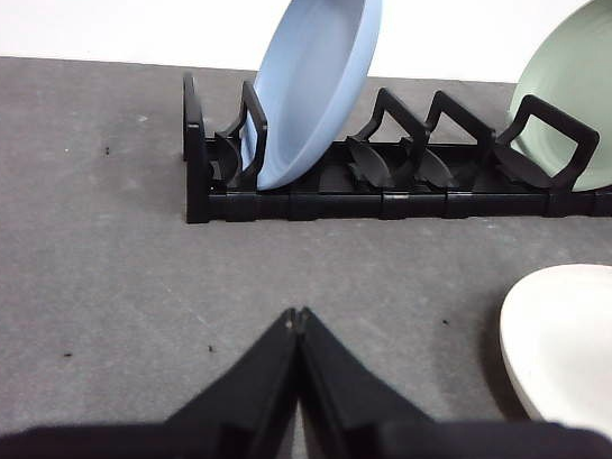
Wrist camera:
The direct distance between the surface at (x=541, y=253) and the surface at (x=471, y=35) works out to 49.9 cm.
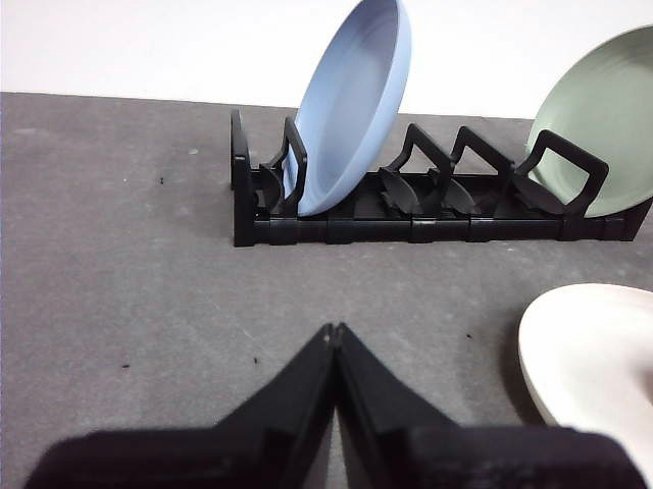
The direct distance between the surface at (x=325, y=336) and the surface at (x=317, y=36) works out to 66.5 cm.
